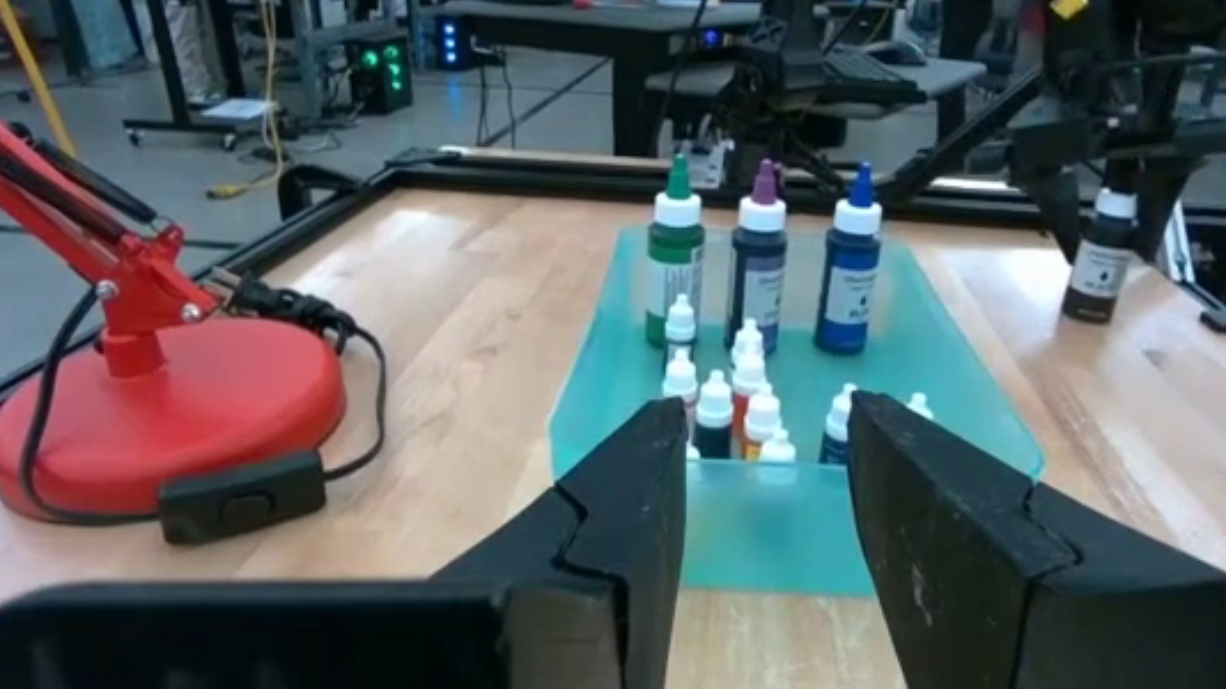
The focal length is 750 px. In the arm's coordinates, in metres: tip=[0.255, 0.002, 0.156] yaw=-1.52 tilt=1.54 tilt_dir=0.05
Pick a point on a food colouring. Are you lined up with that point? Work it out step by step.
Food colouring: pixel (742, 359)
Spot straight below the gripper: below the image
Gap right in the image ≈ 0.022 m
Gap up in the image ≈ 0.250 m
Image right, in the arm's axes = (cos(yaw), sin(yaw)) = (cos(-1.52), sin(-1.52)) = (0.051, -0.999)
Image up, in the arm's axes = (-sin(yaw), cos(yaw)) = (0.999, 0.051)
Move = gap right · image right + gap up · image up = 0.022 · (0.051, -0.999) + 0.250 · (0.999, 0.051) = (0.251, -0.009) m
Goal = tip + move = (0.255, 0.002) + (0.251, -0.009) = (0.506, -0.007) m
Distance to move = √(0.251² + (-0.009)²) = 0.251 m
Lined up (within 0.02 m)? 0.251 ≥ 0.02, so no
